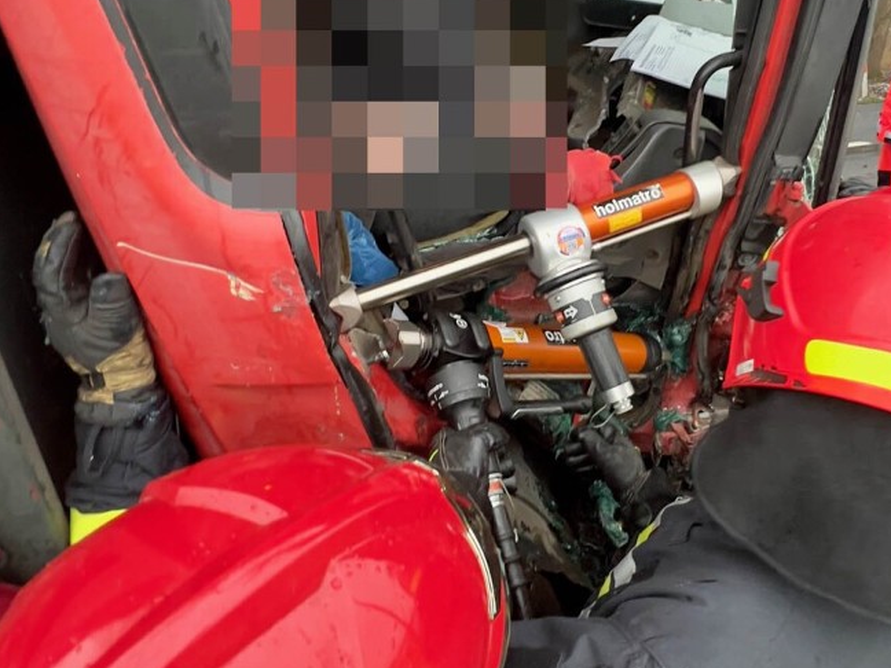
true width of the orange hydraulic cylinder near (x=560, y=355): 0.06 metres.
the black glove near (x=92, y=325) distance from viewpoint: 1.00 metres.
proximity winner the red helmet near (x=884, y=311) vs the paper document on dashboard near (x=674, y=52): The red helmet.
